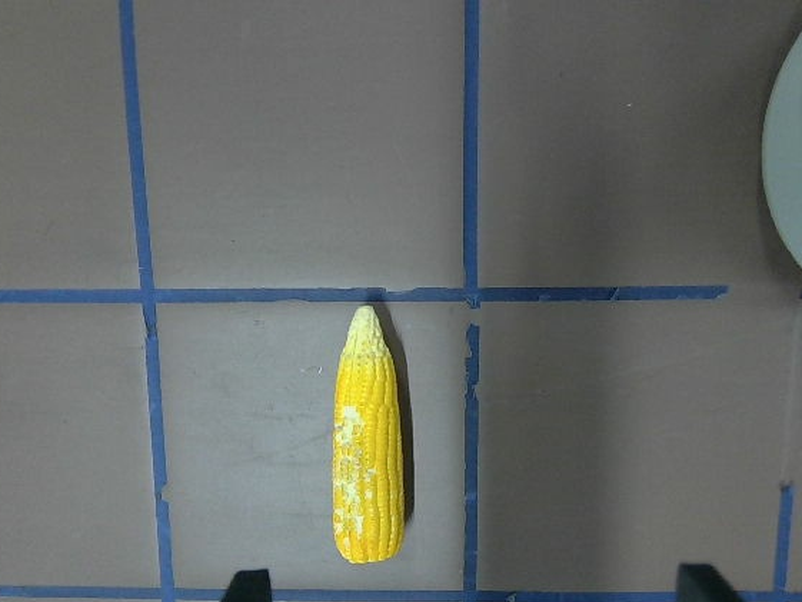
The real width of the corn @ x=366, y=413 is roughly 4.7 cm.
